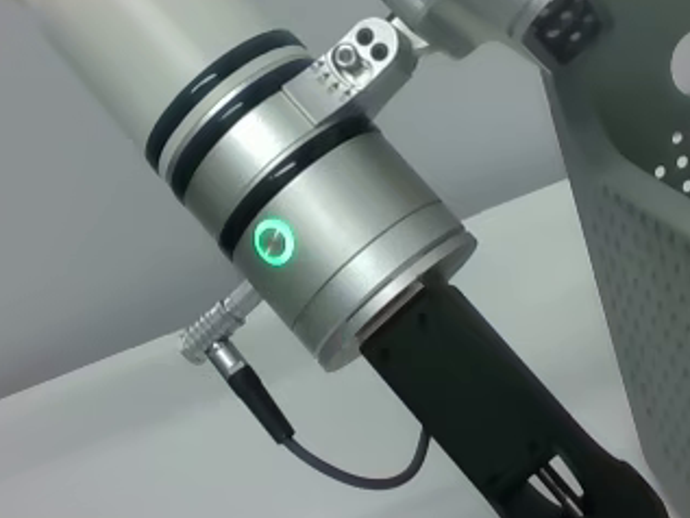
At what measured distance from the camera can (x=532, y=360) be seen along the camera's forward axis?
626 millimetres

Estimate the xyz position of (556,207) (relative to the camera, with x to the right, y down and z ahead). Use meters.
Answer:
(0.123, -0.030, 0.777)

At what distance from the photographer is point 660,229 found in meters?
0.38

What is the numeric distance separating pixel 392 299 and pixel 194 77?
0.09 metres

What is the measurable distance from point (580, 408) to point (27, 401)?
0.33 metres

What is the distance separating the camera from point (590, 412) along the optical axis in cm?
57.3

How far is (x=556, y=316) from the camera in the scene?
0.66m

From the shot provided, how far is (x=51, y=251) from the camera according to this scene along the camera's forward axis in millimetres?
768

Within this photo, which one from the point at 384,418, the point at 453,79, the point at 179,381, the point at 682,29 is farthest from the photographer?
the point at 453,79

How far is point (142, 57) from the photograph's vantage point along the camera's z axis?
0.39 m

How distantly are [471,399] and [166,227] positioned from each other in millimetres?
440

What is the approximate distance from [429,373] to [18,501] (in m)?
0.34

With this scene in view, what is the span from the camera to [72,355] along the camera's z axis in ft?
2.60

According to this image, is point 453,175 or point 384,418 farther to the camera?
point 453,175

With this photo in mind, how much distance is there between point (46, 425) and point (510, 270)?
0.871 feet

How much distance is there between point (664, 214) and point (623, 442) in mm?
204

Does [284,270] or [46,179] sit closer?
[284,270]

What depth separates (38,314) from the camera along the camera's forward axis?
0.78 meters

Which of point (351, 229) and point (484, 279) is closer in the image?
point (351, 229)

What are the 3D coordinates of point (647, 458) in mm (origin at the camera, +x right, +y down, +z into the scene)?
(113, 74, 500)

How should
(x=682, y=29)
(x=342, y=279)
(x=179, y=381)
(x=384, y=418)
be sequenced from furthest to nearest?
1. (x=179, y=381)
2. (x=384, y=418)
3. (x=682, y=29)
4. (x=342, y=279)

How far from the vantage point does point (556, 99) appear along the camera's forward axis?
16.79 inches

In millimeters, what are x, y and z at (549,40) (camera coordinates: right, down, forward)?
(63, -67, 409)
